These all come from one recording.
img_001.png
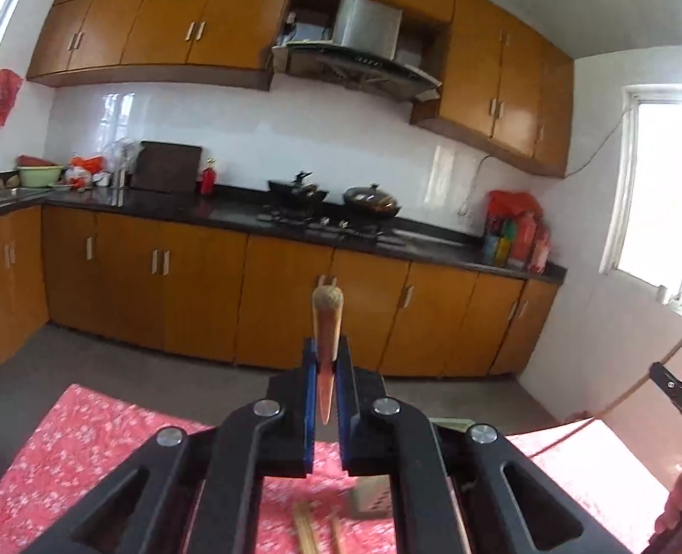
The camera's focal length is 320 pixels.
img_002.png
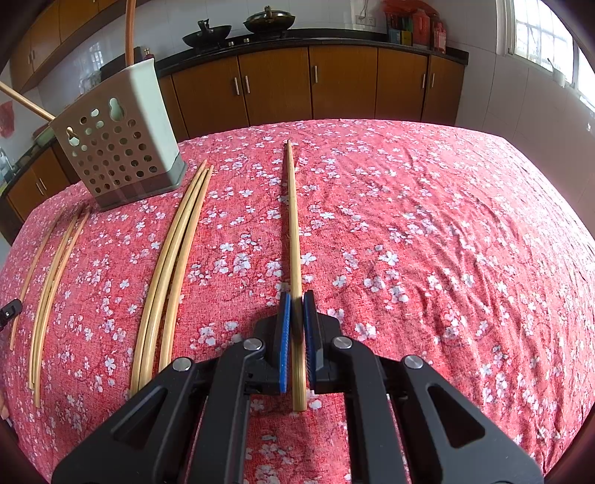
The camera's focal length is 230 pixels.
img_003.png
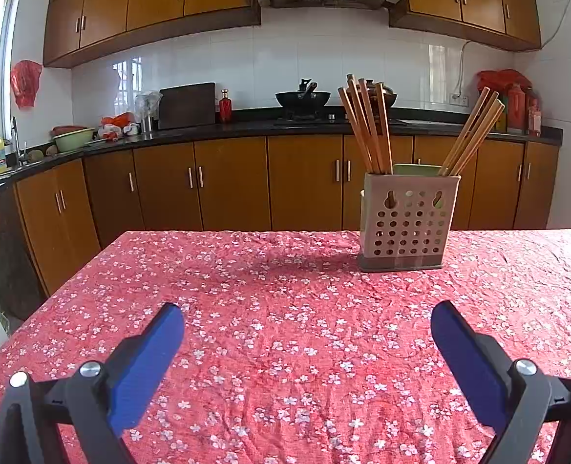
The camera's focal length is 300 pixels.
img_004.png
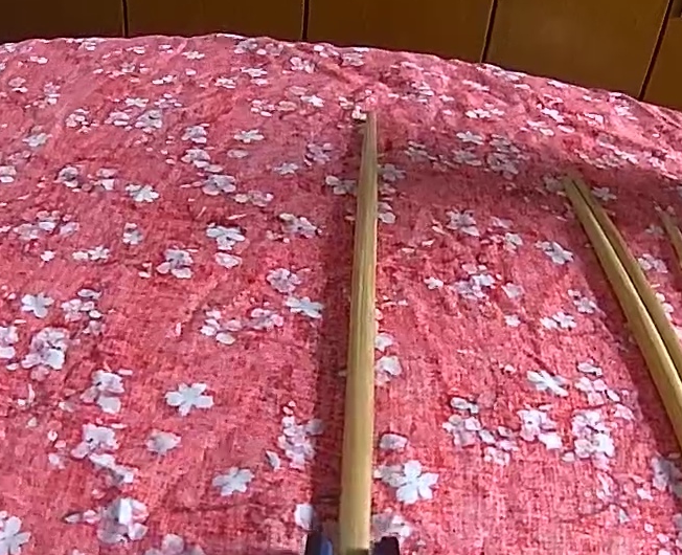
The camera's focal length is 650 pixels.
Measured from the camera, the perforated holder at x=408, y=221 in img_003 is 38.8 centimetres away.
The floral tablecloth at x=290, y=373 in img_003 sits 26.0 centimetres from the camera.
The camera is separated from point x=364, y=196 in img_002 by 19.3 centimetres.
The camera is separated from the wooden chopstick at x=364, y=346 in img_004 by 16.7 centimetres.
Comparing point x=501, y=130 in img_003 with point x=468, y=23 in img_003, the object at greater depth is point x=501, y=130 in img_003.
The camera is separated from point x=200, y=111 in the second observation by 109.5 centimetres.
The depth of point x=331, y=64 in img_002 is 100.3 centimetres.
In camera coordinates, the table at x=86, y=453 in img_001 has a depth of 27.2 centimetres.
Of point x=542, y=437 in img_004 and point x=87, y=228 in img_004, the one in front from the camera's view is point x=542, y=437 in img_004.
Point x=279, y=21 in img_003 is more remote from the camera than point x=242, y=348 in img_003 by 139.4 centimetres.
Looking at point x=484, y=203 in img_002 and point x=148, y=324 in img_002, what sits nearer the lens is point x=148, y=324 in img_002.
